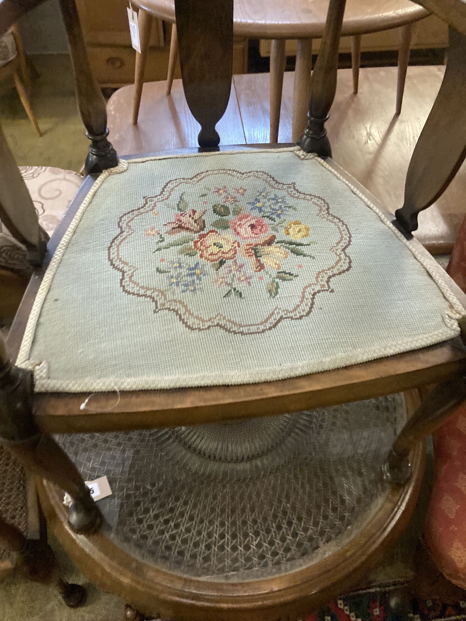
The turned wooden leg at pixel (142,59) sits 127.3 centimetres from the camera.
From the look of it, the paper price tag at pixel (95,490) is 81.2 centimetres from the camera.
The z-distance from the camera to pixel (107,482) is 82.0 centimetres.
The distance of the paper price tag at pixel (95,490) from the turned wooden leg at pixel (142,59) is about 93.1 centimetres.
The depth of pixel (417,379) is 61.0 centimetres.
